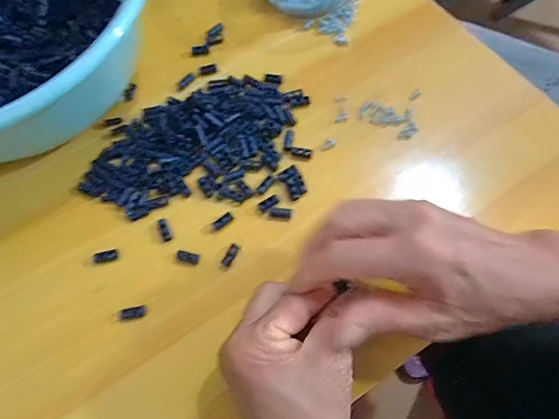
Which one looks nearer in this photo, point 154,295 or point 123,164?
point 154,295

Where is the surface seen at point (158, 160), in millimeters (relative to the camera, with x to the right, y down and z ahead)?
(-105, -42, 328)

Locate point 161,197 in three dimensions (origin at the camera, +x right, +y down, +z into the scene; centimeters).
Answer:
(-9.9, -1.0, 31.8)

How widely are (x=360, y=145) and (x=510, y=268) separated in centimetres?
17.1

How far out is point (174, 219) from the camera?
1.019ft

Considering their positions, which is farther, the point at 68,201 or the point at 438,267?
the point at 68,201

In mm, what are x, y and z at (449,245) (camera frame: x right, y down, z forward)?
(85, 18, 189)

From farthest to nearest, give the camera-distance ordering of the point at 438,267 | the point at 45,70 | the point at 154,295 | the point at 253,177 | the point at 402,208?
the point at 45,70 > the point at 253,177 > the point at 154,295 > the point at 402,208 > the point at 438,267

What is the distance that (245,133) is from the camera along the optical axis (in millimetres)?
334

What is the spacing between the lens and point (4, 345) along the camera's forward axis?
26.2cm

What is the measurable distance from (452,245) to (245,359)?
0.122m

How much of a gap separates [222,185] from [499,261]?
20.9cm

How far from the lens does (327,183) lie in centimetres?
32.1

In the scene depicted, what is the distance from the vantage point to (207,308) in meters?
0.289

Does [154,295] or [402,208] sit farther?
[154,295]

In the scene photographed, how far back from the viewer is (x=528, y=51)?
667 millimetres

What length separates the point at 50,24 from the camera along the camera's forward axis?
365mm

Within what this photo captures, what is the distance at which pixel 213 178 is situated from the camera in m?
0.323

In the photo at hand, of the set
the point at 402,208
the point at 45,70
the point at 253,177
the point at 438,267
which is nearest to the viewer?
the point at 438,267

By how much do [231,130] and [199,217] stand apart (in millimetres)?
81

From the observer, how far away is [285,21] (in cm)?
39.0

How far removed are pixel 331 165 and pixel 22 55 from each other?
0.993 ft

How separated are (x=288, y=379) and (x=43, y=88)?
0.837ft
